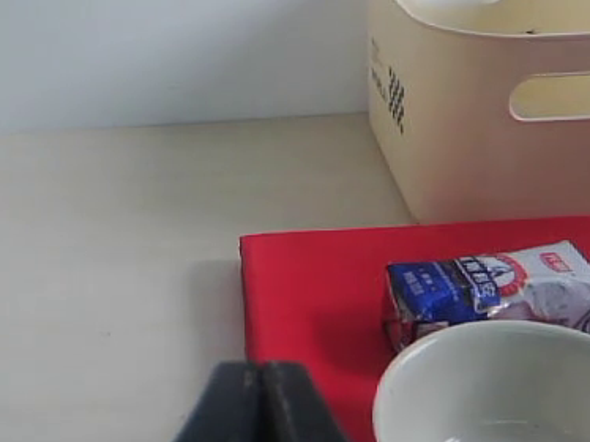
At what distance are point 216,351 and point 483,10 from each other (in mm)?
394

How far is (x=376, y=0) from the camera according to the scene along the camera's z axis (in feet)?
1.778

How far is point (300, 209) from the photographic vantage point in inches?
21.39

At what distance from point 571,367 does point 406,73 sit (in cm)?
22.8

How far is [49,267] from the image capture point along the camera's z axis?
19.01 inches

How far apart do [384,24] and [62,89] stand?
0.278 m

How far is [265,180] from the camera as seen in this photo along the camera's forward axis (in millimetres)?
581

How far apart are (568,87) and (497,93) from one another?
153mm

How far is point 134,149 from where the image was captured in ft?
2.063

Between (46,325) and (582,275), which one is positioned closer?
(582,275)

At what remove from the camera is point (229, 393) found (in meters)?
0.103

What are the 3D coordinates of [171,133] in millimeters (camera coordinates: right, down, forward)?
(-105, -75, 655)

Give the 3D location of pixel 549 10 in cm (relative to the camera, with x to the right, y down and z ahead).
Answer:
(20.1, -16.7, 62.6)

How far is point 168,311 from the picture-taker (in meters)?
0.443

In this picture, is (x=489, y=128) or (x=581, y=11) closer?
(x=489, y=128)

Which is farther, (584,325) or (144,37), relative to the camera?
(144,37)

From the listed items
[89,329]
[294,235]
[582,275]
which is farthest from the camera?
[294,235]

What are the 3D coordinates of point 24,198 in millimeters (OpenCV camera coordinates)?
(-198, -17, 561)

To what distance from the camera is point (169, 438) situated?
1.185ft

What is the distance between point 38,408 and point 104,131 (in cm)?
33.0

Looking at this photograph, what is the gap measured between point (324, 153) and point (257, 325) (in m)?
0.238

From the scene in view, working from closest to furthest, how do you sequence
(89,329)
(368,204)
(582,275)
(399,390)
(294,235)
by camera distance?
(399,390), (582,275), (89,329), (294,235), (368,204)

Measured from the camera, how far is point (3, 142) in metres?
0.644
